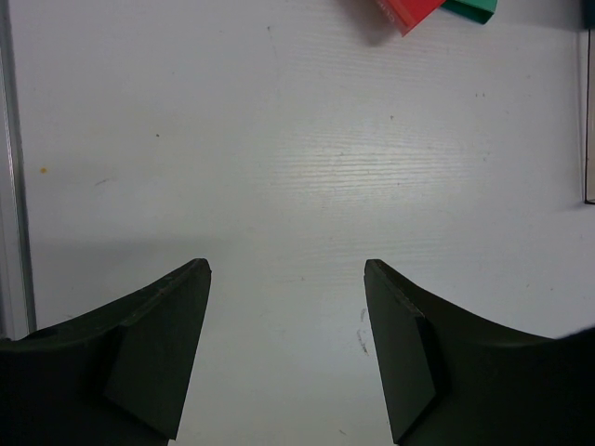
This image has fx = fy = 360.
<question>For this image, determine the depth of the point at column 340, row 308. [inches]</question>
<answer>I'd estimate 12.6 in.</answer>
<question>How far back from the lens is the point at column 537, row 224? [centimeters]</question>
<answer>Roughly 35.6 cm from the viewpoint.</answer>
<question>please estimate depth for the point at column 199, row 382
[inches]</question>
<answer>About 11.8 in.</answer>
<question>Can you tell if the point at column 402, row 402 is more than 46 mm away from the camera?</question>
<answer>yes</answer>
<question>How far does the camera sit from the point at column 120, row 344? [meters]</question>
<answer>The depth is 0.078 m.</answer>
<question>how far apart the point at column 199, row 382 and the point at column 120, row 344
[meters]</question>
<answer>The distance is about 0.250 m.</answer>
